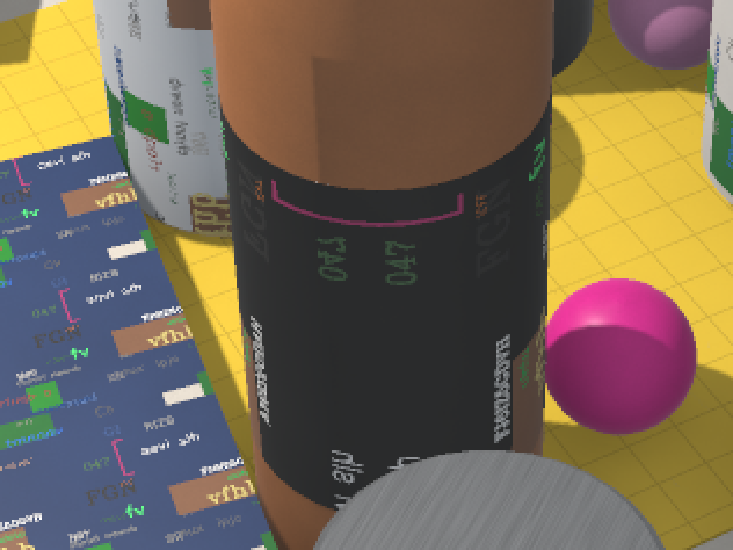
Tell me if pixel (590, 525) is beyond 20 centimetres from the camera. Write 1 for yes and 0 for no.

1

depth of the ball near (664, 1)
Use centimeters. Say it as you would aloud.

seventy-six centimetres

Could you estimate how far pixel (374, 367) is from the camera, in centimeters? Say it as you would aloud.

fifty-seven centimetres

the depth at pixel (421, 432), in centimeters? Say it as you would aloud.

fifty-nine centimetres

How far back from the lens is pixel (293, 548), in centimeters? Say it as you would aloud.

sixty-four centimetres

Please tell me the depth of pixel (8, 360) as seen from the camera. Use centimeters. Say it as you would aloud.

sixty-eight centimetres

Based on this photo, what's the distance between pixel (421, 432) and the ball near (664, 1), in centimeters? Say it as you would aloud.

twenty-three centimetres

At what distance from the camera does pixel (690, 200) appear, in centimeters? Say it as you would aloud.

seventy-five centimetres

